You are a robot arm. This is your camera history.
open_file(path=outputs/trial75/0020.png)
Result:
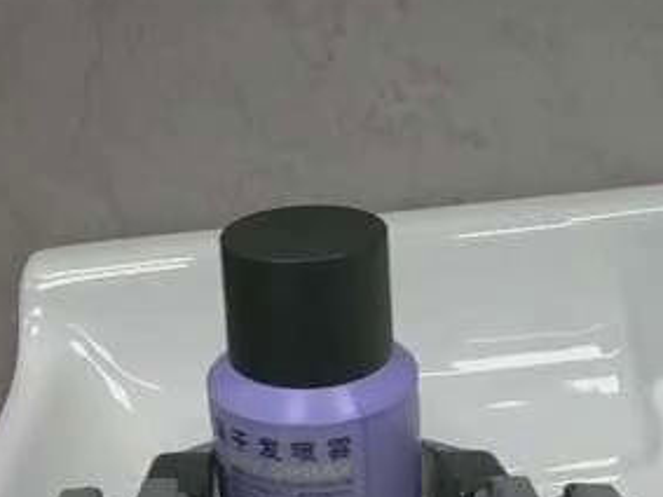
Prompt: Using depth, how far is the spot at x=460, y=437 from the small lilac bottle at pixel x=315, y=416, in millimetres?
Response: ~145 millimetres

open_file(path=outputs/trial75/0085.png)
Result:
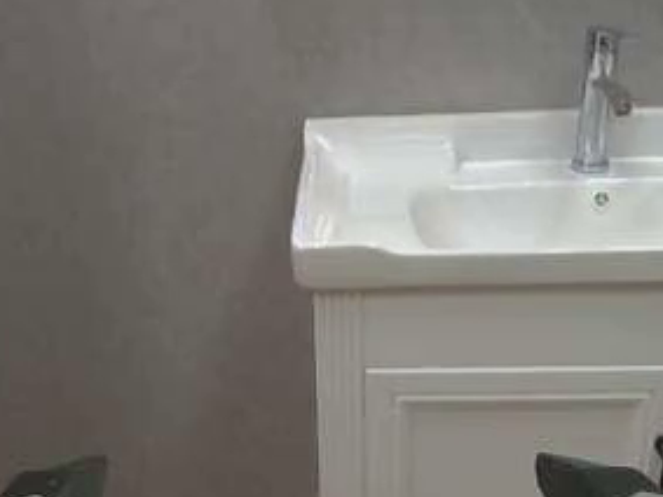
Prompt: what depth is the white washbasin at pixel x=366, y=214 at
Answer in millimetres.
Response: ~1140 millimetres

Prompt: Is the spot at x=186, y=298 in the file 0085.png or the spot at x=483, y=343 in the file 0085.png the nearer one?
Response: The spot at x=483, y=343 in the file 0085.png

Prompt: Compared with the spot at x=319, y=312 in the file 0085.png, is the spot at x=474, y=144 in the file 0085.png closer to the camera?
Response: No

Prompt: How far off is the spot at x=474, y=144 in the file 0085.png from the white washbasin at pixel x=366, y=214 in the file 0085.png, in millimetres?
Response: ~262 millimetres

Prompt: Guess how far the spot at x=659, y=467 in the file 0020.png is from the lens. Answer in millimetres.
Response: ~308 millimetres

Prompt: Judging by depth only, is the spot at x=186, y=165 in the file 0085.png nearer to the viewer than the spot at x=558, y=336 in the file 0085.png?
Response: No

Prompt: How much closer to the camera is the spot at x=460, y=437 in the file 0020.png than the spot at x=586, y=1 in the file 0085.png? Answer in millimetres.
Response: 973 millimetres

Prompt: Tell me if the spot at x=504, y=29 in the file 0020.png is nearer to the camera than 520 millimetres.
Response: Yes

